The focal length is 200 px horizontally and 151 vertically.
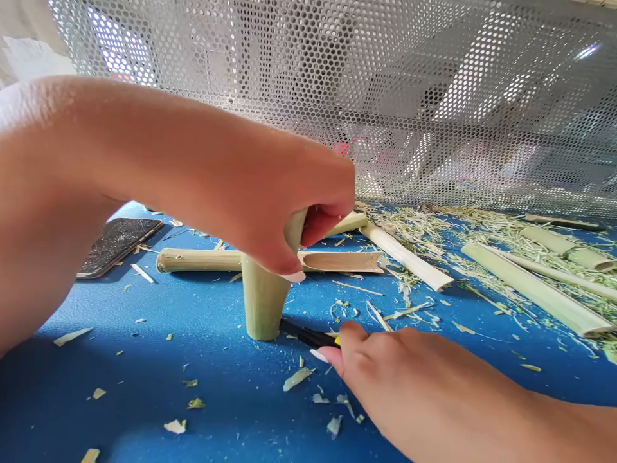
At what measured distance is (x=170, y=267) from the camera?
8.85 inches

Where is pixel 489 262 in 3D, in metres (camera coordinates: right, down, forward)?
(0.294, 0.068, 0.350)

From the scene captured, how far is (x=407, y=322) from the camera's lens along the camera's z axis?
0.223 meters

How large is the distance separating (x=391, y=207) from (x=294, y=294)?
0.479 m

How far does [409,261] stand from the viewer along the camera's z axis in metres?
0.305

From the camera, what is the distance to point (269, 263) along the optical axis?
0.092 m

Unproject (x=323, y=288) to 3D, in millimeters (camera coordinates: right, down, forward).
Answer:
(18, 93, 254)

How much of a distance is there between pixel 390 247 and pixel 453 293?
0.110m

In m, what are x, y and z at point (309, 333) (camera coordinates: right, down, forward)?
(0.000, 0.107, 0.163)

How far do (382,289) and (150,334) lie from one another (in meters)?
0.252

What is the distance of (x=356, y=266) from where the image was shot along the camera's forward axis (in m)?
0.296

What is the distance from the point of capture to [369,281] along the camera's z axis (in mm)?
277

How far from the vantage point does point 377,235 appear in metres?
0.363

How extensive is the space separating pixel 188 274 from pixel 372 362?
22.5 centimetres

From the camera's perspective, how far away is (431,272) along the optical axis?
0.910 feet

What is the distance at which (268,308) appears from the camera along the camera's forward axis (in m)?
0.147
